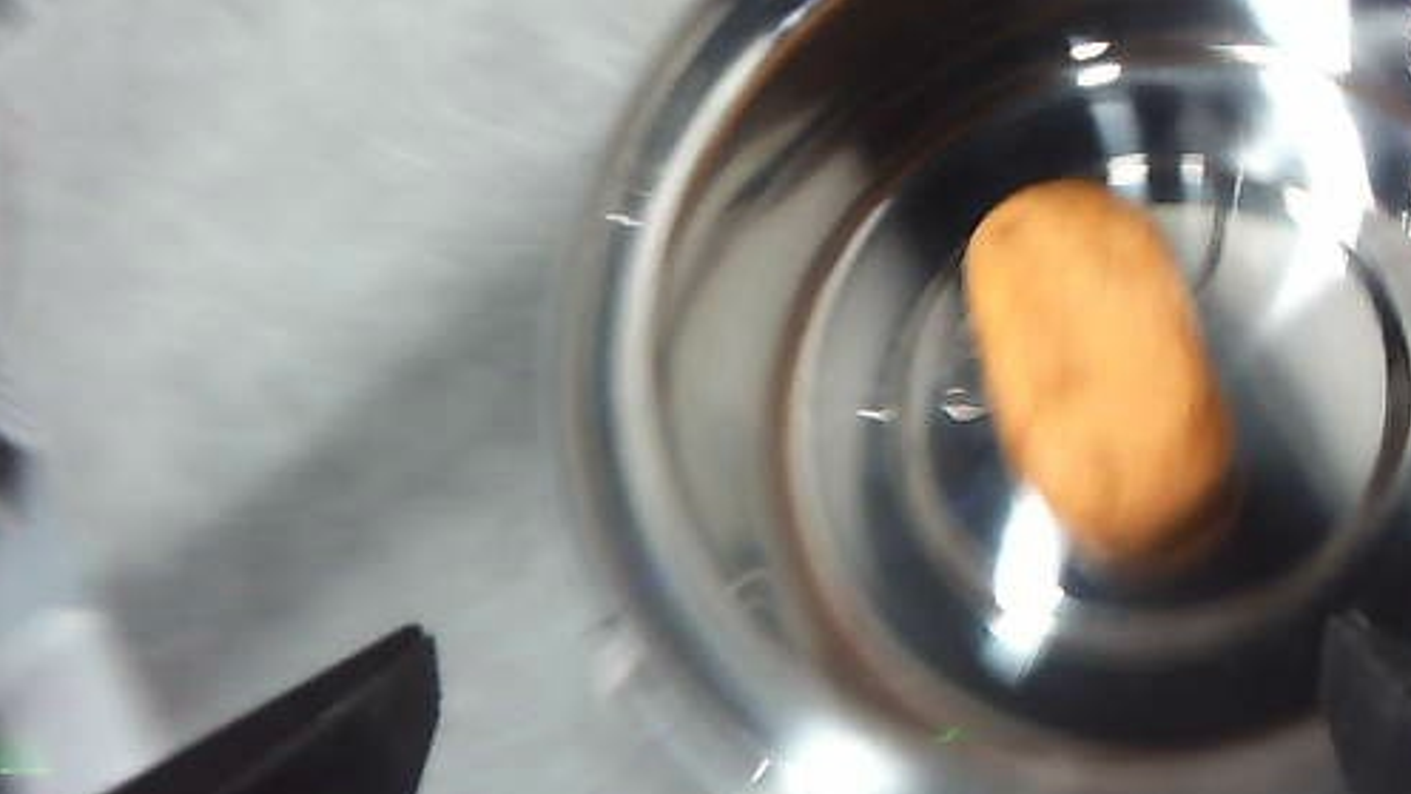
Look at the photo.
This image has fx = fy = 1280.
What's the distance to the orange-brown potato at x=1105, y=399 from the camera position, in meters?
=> 0.285 m
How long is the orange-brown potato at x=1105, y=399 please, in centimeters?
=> 9.3 cm
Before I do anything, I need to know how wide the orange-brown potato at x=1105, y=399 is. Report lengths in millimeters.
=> 50 mm
